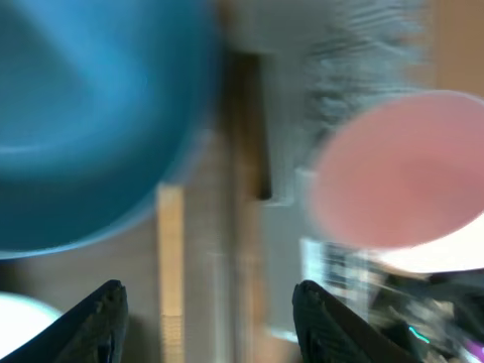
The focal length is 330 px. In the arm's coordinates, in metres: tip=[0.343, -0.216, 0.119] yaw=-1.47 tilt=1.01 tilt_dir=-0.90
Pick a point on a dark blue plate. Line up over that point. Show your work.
Dark blue plate: at (48, 92)
Going straight down, the gripper lands at: (20, 248)
Gap right in the picture ~ 0.011 m
Gap up in the picture ~ 0.083 m
Picture right, in the arm's axes = (cos(yaw), sin(yaw)) = (cos(-1.47), sin(-1.47)) = (0.101, -0.995)
Picture up, in the arm's axes = (-sin(yaw), cos(yaw)) = (0.995, 0.101)
Move = gap right * picture right + gap up * picture up = 0.011 * (0.101, -0.995) + 0.083 * (0.995, 0.101) = (0.084, -0.003) m
Goal = tip + move = (0.343, -0.216) + (0.084, -0.003) = (0.427, -0.219) m
Length of the move = sqrt(0.084**2 + (-0.003)**2) = 0.084 m
Lined up before moving (within 0.02 m)? 0.084 >= 0.02, so no
